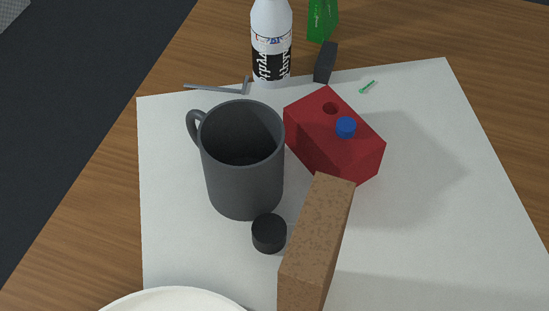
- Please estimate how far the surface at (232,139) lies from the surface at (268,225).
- around 103mm
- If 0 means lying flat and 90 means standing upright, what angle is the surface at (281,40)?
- around 90 degrees
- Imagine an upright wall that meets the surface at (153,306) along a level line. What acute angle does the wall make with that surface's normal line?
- around 37 degrees
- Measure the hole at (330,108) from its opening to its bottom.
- around 12mm
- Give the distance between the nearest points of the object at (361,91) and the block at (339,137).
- around 61mm
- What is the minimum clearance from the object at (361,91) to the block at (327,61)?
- around 39mm
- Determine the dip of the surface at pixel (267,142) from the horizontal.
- around 90 degrees
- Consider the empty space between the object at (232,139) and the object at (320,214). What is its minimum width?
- around 68mm
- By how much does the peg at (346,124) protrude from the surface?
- around 12mm
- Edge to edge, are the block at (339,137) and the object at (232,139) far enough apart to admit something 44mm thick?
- no
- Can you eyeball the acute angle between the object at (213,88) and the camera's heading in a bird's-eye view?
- around 82 degrees
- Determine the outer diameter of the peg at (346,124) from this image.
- around 20mm
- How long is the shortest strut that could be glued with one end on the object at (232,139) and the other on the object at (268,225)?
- around 8mm
